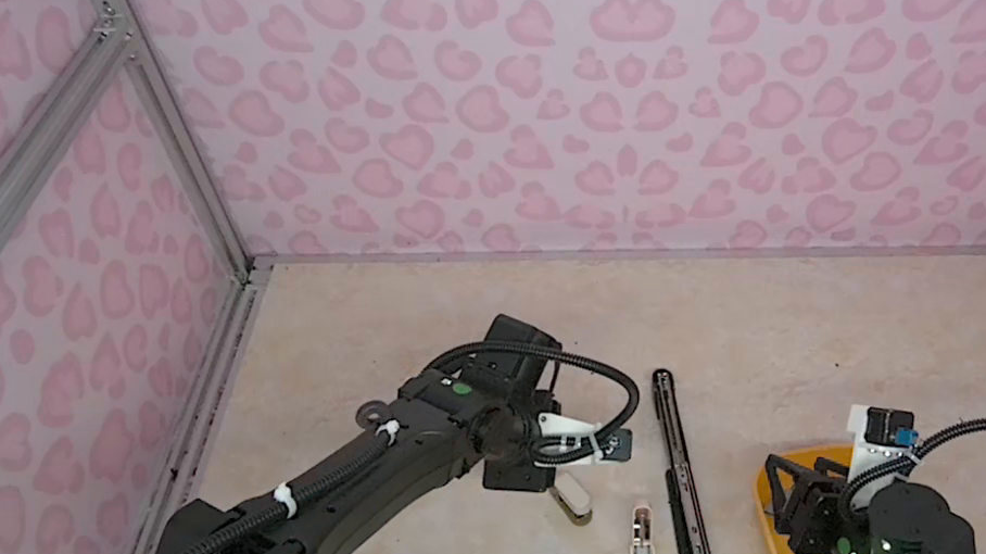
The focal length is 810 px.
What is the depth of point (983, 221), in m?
1.233
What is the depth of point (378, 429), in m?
0.570
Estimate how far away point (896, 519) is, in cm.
59.7
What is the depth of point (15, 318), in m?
0.807
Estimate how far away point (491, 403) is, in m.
0.651
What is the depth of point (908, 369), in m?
1.098
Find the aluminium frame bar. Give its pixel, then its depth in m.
(101, 41), 0.911 m
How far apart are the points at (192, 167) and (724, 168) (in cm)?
73.5
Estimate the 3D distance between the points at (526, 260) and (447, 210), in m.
0.139
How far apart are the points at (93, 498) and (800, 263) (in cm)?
98.4
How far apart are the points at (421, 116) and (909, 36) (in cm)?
63.1
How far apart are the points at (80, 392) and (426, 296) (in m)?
0.458
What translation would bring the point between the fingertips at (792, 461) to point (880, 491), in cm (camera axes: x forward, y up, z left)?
-17.9, 0.7, -2.2
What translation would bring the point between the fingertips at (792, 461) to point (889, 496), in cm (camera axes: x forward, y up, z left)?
-18.5, 0.4, -2.7
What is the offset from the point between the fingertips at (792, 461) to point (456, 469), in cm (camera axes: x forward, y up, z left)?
-17.0, 2.2, 30.4
